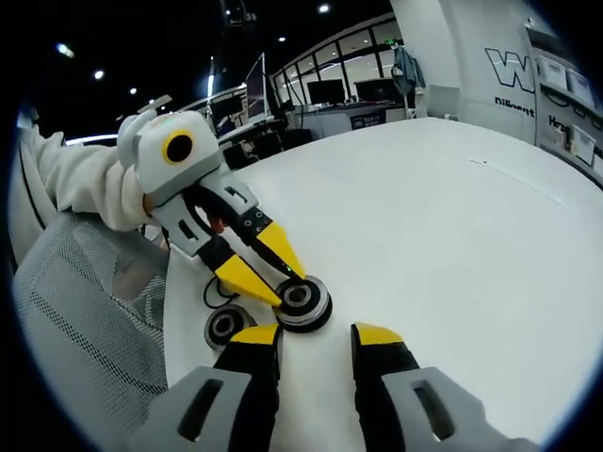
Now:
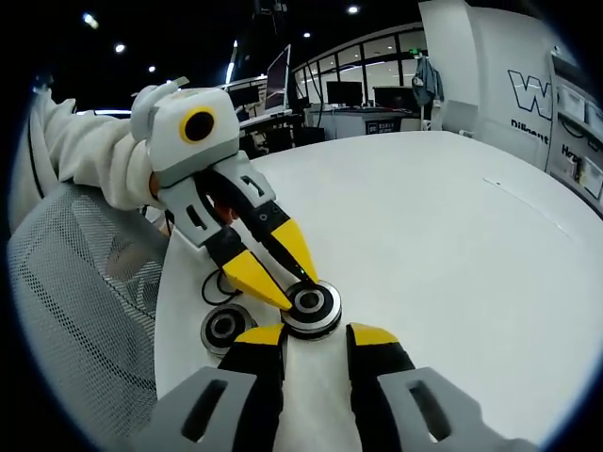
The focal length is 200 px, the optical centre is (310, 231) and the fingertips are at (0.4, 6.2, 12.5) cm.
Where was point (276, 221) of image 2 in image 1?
[260, 225]
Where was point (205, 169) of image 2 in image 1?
[192, 185]
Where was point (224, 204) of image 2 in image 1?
[214, 215]
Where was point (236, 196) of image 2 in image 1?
[221, 206]
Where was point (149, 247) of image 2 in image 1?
[152, 264]
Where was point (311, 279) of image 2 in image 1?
[298, 275]
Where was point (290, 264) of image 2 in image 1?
[277, 263]
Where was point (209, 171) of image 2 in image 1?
[196, 187]
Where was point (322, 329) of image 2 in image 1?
[311, 320]
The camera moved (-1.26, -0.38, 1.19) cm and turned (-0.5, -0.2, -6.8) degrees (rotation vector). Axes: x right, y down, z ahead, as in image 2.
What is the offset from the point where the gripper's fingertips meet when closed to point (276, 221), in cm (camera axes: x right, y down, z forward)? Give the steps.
Same point in image 1: (260, 225)
Lens distortion: small
Without the rotation = (260, 225) rotated by (0.5, 0.2, 6.8) degrees = (262, 217)
Disparity in x = 262 - 276 = -14 px
Pixels from centre = 262 - 310 = -48 px
Depth = (focal length × move right - pixels from centre × move ahead) / disparity = (200 × (-1.26) - (-48) × 1.19) / (-14) = (-252 - (-57.12)) / (-14) = -194.88 / (-14) = 13.9 cm
Right of the camera = (x - centre x) × depth / focal length = (276 - 310) × 13.9 / 200 = -2.4 cm
Down from the camera = (y - centre y) × depth / focal length = (221 - 231) × 13.9 / 200 = -0.7 cm
Offset = (right, down, depth) - fingertips = (-2.4, -0.7, 13.9) - (0.4, 6.2, 12.5) = (-2.8, -6.9, 1.4) cm
Would closing now pinch that exact spot? no
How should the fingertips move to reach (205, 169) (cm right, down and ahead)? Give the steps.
Same point in image 1: (192, 185)
Lens distortion: too large to triangulate
Estimated depth ≈ 13.4 cm
Right of the camera ≈ -8.0 cm
Down from the camera ≈ -4.9 cm
Offset = (right, down, depth) - fingertips = (-8.0, -4.9, 13.4) - (0.4, 6.2, 12.5) = (-8.4, -11.1, 0.9) cm
Would closing now pinch that exact spot? no
